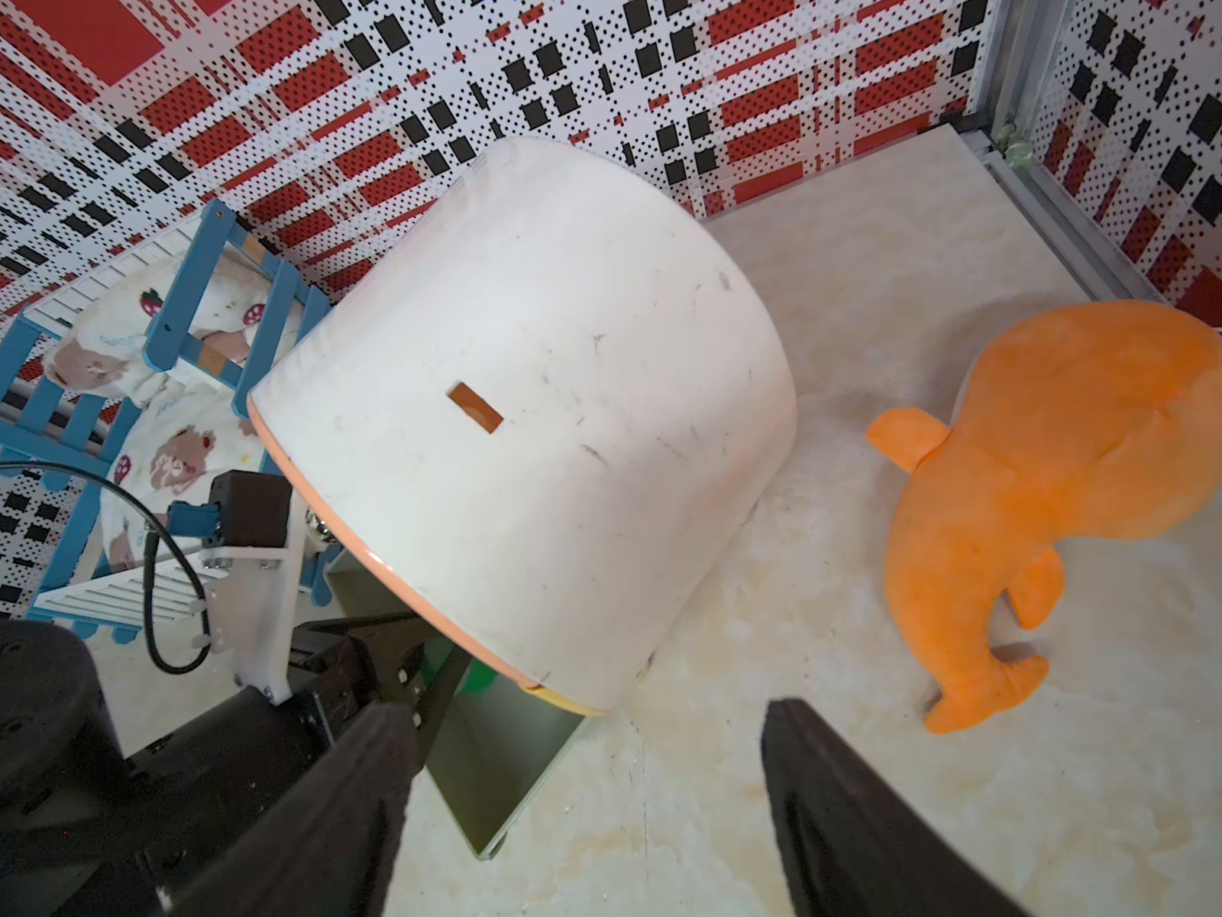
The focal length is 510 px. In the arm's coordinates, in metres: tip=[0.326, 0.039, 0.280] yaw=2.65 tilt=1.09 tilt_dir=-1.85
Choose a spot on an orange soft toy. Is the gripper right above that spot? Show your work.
Orange soft toy: pixel (1065, 490)
Spot straight below the gripper: (752, 793)
Offset right in the image ≈ 0.176 m
Offset up in the image ≈ 0.115 m
Image right, in the arm's axes = (cos(yaw), sin(yaw)) = (cos(2.65), sin(2.65)) = (-0.882, 0.472)
Image up, in the arm's axes = (-sin(yaw), cos(yaw)) = (-0.472, -0.882)
Move = offset right * image right + offset up * image up = 0.176 * (-0.882, 0.472) + 0.115 * (-0.472, -0.882) = (-0.210, -0.018) m
Target = tip + move = (0.326, 0.039) + (-0.210, -0.018) = (0.116, 0.021) m
Length of the move = sqrt((-0.210)^2 + (-0.018)^2) = 0.211 m
Lined up (within 0.02 m)? 0.211 >= 0.02, so no
